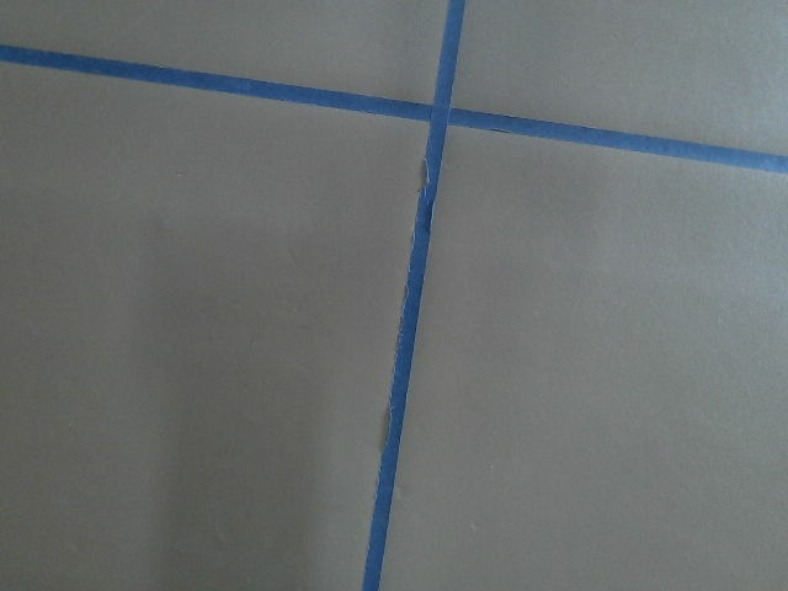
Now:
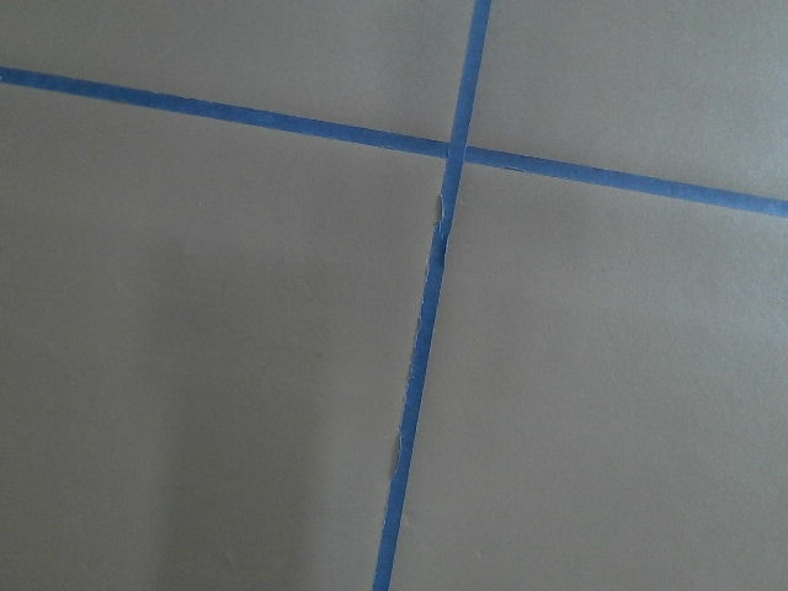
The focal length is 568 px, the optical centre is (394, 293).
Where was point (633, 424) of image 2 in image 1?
[628, 389]
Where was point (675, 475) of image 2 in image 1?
[672, 441]
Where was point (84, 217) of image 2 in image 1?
[61, 192]
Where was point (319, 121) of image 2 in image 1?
[298, 87]
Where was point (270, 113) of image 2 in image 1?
[247, 80]
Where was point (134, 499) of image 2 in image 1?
[123, 477]
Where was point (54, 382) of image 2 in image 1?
[37, 361]
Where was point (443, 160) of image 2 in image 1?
[427, 123]
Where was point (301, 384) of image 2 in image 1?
[287, 357]
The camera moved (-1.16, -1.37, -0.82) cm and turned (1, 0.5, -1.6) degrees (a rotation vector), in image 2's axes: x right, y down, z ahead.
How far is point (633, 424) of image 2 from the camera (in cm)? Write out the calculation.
Same point in image 1: (628, 389)
Lens distortion: small
With the camera's turn undone = (628, 389) rotated by (-1, -0.5, 1.6) degrees = (620, 405)
Shift in y = 405 - 424 = -19 px
Pixels from centre = 405 - 293 = 112 px
Depth = (focal length * move down - pixels from centre * move ahead) / shift = (568 * (-1.37) - 112 * (-0.82)) / (-19) = (-778.16 - (-91.84)) / (-19) = -686.32 / (-19) = 36.1 cm
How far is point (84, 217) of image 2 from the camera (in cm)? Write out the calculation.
Same point in image 1: (61, 192)
Lens distortion: small
With the camera's turn undone = (61, 192) rotated by (-1, -0.5, 1.6) degrees = (58, 192)
Shift in x = 58 - 84 = -26 px
Pixels from centre = 58 - 394 = -336 px
Depth = (focal length * move right - pixels from centre * move ahead) / shift = (568 * (-1.16) - (-336) * (-0.82)) / (-26) = (-658.88 - 275.52) / (-26) = -934.4 / (-26) = 35.9 cm
